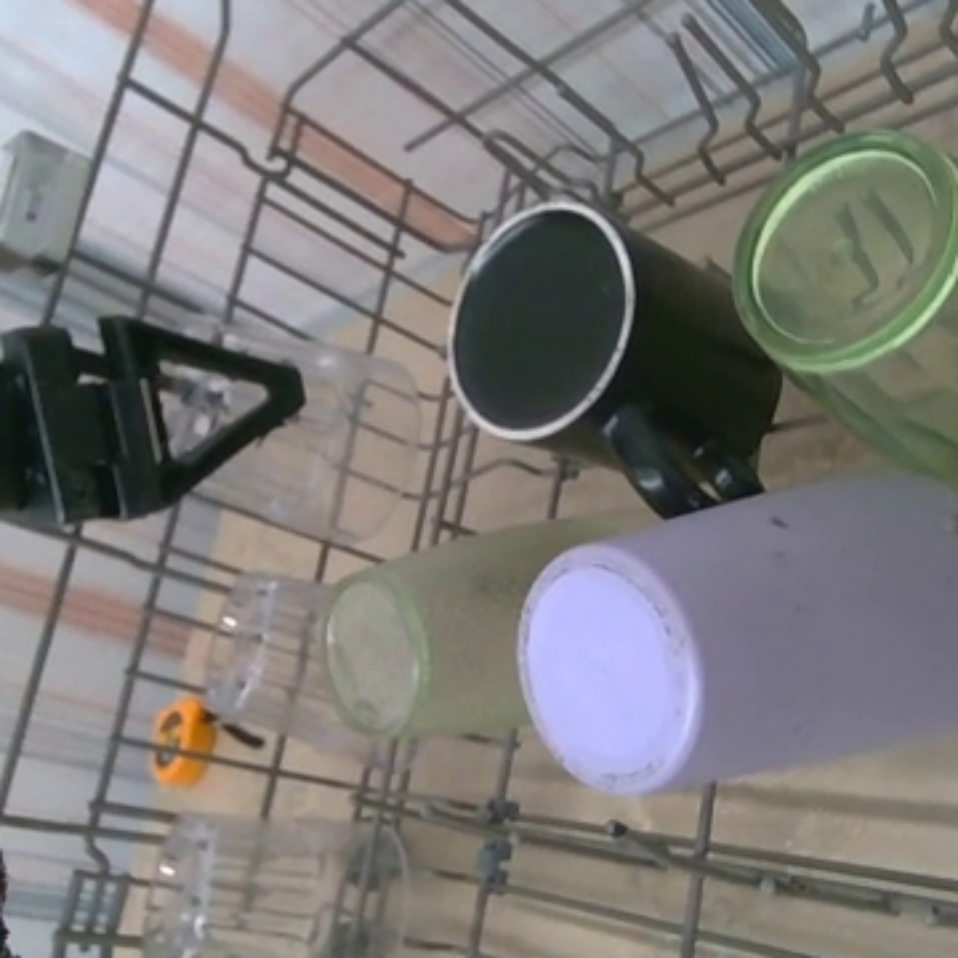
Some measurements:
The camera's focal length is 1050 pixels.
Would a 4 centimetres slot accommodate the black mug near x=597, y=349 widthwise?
No
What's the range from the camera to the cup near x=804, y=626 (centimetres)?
24.5
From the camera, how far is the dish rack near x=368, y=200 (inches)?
25.3
